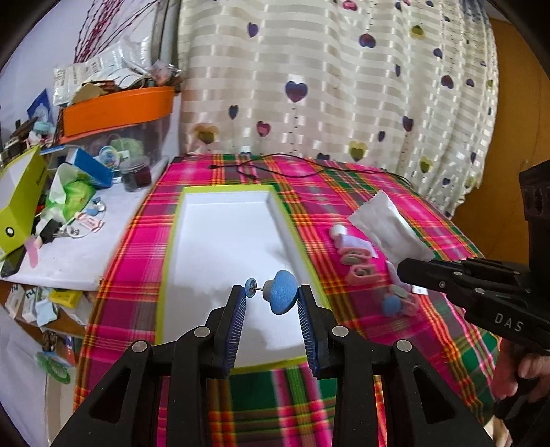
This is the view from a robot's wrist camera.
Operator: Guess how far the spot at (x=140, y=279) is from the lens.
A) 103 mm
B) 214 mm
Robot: B
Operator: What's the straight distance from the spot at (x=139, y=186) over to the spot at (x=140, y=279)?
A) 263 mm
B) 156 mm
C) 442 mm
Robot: A
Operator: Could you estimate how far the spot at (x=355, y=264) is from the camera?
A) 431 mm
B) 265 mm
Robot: B
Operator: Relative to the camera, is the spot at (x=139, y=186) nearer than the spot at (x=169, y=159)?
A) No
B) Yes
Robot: B
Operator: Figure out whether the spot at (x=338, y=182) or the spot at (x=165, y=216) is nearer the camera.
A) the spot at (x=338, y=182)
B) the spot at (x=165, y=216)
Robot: B
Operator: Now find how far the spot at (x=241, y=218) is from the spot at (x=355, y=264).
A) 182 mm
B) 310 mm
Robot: A
